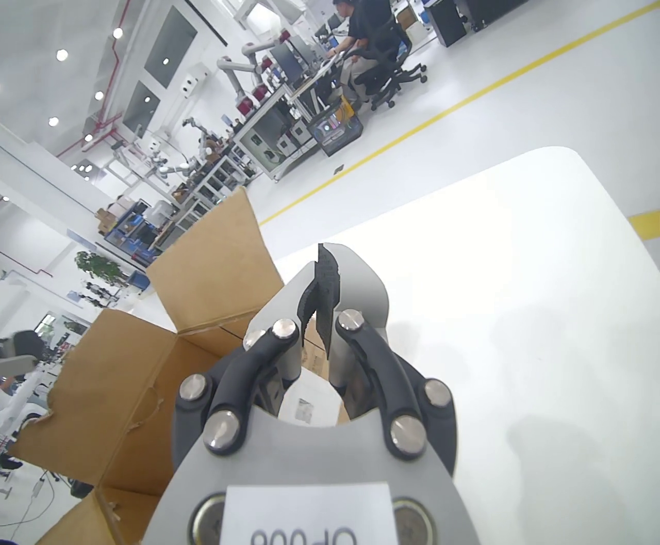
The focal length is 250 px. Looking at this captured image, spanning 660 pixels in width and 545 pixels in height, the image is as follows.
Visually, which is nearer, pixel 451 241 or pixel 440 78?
pixel 451 241

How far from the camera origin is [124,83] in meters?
5.031

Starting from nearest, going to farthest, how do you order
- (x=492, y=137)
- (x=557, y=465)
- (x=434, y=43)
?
(x=557, y=465)
(x=492, y=137)
(x=434, y=43)

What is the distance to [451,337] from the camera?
0.895 ft

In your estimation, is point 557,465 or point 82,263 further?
point 82,263

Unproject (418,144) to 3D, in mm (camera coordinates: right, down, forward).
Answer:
(731, -902, 1799)

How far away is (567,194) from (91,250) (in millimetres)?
6640

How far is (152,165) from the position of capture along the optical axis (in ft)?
17.117

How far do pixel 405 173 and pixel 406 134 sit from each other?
579 millimetres

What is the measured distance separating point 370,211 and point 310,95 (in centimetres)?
202.5

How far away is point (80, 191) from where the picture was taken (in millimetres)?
4603

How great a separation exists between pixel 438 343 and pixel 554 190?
240 millimetres

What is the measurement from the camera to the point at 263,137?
346.5 centimetres

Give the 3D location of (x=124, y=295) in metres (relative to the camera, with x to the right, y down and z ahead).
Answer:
(-4.168, 0.657, 5.121)

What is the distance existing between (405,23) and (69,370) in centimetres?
452.8

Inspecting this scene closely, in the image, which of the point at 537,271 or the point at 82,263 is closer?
the point at 537,271

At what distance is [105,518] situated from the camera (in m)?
0.215

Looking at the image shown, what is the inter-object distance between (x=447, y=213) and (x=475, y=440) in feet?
0.999

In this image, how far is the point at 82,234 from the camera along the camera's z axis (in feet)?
14.842

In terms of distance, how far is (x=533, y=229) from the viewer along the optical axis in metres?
0.277

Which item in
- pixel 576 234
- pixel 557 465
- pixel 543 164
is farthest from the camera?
pixel 543 164

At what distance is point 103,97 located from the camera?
514.5cm

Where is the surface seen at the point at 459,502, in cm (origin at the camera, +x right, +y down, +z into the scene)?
(2.9, 4.9, 4.6)
